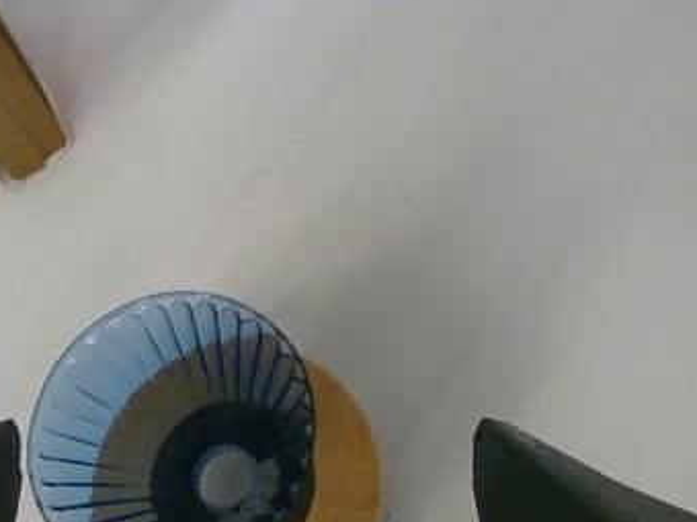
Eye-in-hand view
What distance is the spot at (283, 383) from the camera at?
roughly 264 mm
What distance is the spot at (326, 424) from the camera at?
roughly 321 mm
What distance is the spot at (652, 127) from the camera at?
roughly 485 mm
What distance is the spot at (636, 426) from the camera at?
roughly 405 mm
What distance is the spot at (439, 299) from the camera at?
roughly 450 mm
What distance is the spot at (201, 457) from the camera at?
roughly 311 mm
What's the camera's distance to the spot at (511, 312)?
roughly 441 mm
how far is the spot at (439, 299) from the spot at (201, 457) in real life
roughly 185 mm
